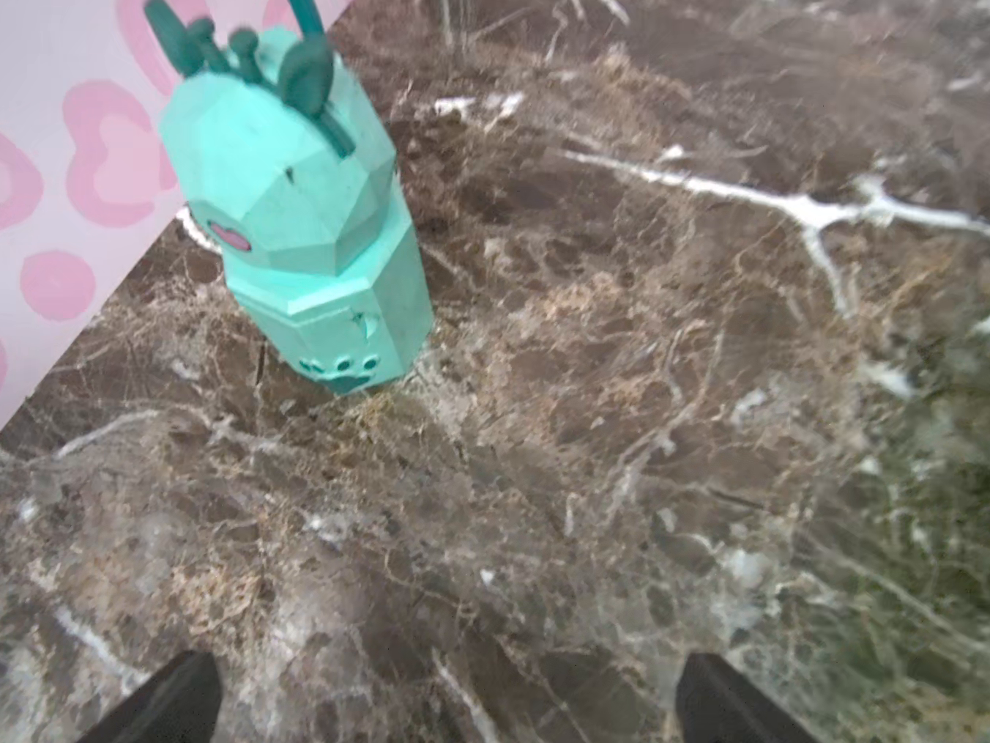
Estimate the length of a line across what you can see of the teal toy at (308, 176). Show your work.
Real size ≈ 5.3 cm
Endpoints: (195, 221), (392, 144)
Size in pixels = √((392 - 195)² + (221 - 144)²) = 212 px
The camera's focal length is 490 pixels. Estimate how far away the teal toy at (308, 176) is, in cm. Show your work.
Depth = focal length · real size / size in pixels = 490 · 5.3 / 212 = 12.2 cm
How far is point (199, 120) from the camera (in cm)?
11.0
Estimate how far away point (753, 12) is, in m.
0.242
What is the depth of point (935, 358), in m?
0.163
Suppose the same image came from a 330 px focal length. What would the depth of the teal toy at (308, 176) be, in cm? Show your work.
Depth = focal length · real size / size in pixels = 330 · 5.3 / 212 = 8.2 cm
